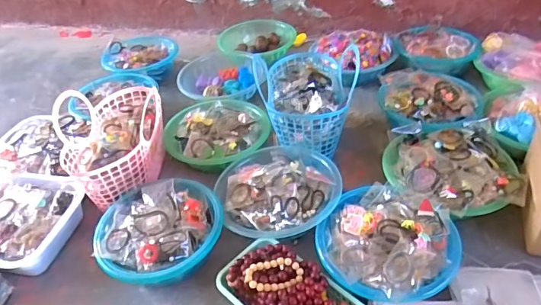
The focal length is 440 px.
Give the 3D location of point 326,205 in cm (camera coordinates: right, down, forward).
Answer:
(10.1, 9.6, 79.1)

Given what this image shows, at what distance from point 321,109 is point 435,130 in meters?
0.25

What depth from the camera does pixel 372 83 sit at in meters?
1.17

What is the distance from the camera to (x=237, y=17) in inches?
58.95

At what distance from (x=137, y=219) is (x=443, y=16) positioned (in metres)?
1.09

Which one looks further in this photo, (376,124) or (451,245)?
(376,124)

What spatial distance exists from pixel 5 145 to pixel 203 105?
46.1 centimetres

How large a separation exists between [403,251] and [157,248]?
0.40m

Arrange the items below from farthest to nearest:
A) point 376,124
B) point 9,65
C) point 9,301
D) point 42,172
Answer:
point 9,65 → point 376,124 → point 42,172 → point 9,301

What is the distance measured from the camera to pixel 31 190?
0.88 m

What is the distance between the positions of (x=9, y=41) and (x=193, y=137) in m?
1.19

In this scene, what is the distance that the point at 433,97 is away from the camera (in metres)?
0.98

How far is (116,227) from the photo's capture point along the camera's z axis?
2.551ft

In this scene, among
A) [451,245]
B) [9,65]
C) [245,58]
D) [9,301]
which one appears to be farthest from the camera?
[9,65]

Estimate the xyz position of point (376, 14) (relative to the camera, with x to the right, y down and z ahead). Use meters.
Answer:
(0.332, -0.435, 1.379)

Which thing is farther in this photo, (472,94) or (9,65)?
(9,65)

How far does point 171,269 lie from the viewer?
28.97 inches

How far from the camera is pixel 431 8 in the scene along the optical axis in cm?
133.2

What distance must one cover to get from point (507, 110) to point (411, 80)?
0.742 ft

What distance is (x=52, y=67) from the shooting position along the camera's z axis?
1484 millimetres

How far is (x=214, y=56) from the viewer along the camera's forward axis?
129.7 cm

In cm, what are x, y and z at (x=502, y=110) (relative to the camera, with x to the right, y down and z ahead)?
(49.9, -9.1, 94.3)

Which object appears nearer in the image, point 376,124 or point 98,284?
point 98,284
